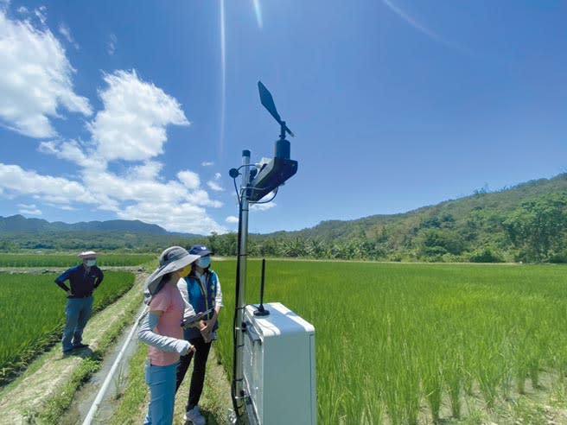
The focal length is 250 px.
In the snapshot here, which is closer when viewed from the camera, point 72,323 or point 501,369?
point 501,369

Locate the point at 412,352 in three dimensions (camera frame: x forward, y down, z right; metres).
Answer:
(2.96, 1.67, 1.54)

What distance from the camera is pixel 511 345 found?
3316mm

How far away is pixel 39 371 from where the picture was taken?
3559 mm

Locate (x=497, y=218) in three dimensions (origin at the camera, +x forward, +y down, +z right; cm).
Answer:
(5353, 121, 4596)

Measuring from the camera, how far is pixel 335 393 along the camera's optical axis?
7.27 ft

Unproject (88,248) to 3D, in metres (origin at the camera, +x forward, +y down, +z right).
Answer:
(74.38, 10.71, -58.18)

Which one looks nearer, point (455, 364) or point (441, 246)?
point (455, 364)

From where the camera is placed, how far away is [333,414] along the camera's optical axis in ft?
6.52

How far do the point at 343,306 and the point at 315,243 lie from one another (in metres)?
51.6

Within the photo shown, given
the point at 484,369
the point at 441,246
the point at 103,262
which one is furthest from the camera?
the point at 441,246

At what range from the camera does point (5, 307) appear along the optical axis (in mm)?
5902

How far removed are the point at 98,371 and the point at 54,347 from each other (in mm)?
1614

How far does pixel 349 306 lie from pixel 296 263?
22.8 m

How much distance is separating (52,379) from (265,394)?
370cm

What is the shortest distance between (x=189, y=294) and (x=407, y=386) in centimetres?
224

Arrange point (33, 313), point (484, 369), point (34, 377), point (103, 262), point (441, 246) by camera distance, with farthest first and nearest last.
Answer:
point (441, 246), point (103, 262), point (33, 313), point (34, 377), point (484, 369)

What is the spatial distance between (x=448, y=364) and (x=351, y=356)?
1.05m

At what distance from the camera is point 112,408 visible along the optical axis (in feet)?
9.06

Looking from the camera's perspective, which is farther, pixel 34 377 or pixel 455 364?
pixel 34 377

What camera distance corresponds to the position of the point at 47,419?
8.24 ft

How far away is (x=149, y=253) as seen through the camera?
5603 cm

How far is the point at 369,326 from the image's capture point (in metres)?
4.13
